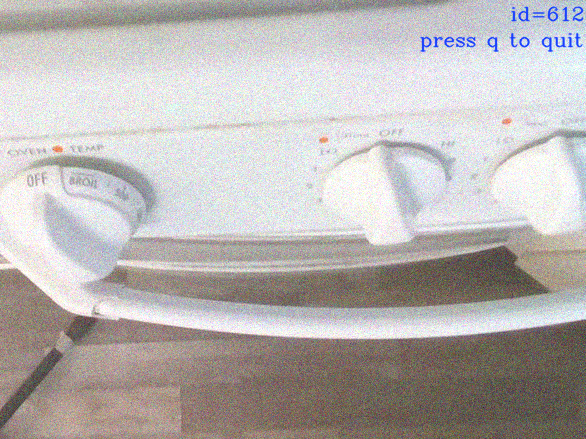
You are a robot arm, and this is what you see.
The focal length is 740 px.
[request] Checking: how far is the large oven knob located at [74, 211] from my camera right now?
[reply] Roughly 29.7 centimetres.
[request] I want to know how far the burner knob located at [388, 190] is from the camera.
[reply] The burner knob located at [388, 190] sits about 28.6 centimetres away.
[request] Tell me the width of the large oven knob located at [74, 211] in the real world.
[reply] Approximately 5.3 centimetres.
